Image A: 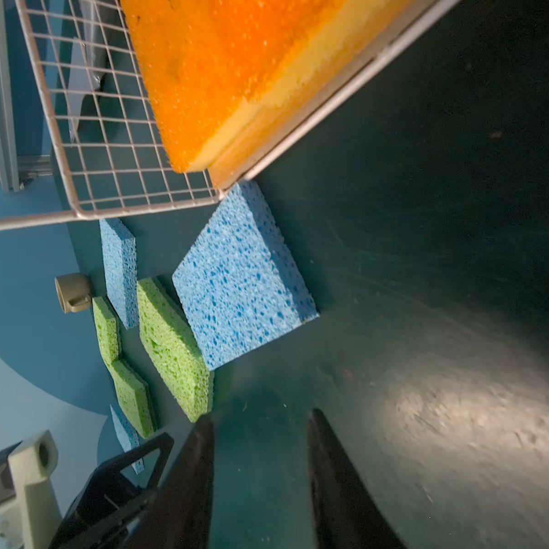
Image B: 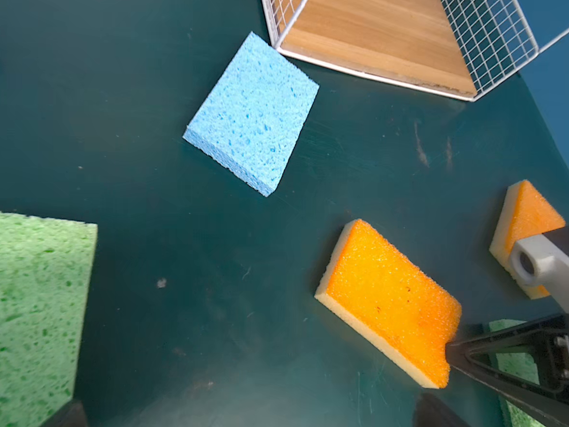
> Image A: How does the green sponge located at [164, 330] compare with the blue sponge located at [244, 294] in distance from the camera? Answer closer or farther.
farther
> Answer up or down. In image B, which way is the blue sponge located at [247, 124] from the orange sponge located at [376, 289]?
up
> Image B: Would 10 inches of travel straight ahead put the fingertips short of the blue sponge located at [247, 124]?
no
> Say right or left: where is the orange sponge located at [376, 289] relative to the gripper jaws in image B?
right
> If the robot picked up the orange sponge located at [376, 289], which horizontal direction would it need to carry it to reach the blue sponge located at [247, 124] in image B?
left
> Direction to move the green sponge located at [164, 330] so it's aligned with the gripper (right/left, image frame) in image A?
right
